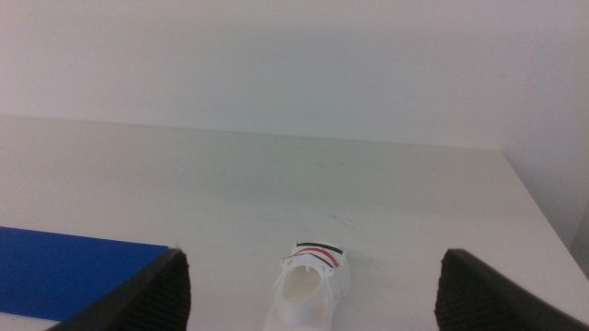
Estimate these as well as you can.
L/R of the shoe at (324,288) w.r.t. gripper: right
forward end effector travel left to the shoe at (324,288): 150 millimeters
